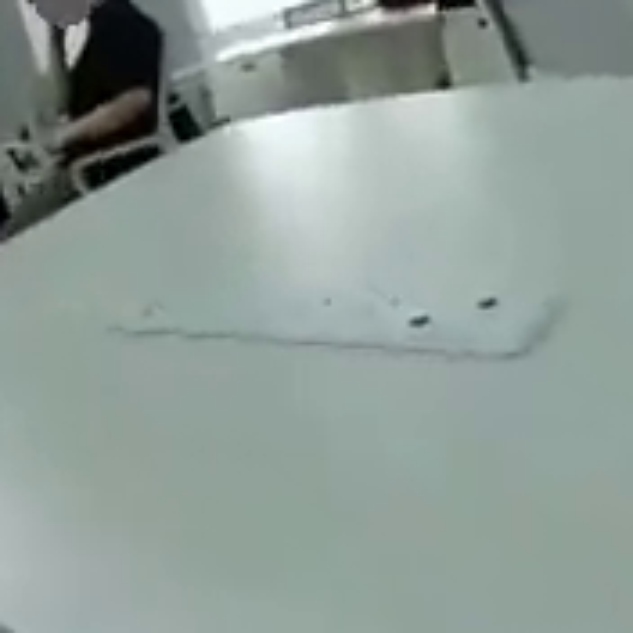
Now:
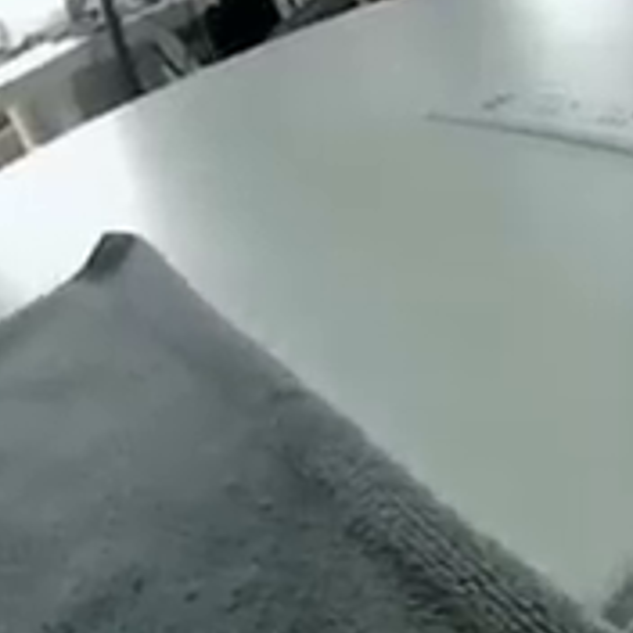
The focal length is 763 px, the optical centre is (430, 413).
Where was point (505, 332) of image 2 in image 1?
[137, 530]
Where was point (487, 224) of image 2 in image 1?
[132, 432]
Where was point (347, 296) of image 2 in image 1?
[23, 516]
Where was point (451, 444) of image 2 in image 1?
[94, 632]
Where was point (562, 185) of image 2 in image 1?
[196, 382]
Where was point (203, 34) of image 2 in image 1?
out of view
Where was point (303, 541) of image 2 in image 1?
out of view
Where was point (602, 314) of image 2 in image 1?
[211, 500]
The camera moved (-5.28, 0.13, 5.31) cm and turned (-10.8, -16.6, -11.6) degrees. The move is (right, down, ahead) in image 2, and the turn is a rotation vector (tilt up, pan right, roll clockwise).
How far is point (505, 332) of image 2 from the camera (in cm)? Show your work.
In image 1: (137, 530)
Lens distortion: too large to triangulate
Estimated depth ≈ 23.4 cm
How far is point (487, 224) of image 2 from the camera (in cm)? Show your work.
In image 1: (132, 432)
Lens distortion: too large to triangulate
Estimated depth ≈ 29.4 cm
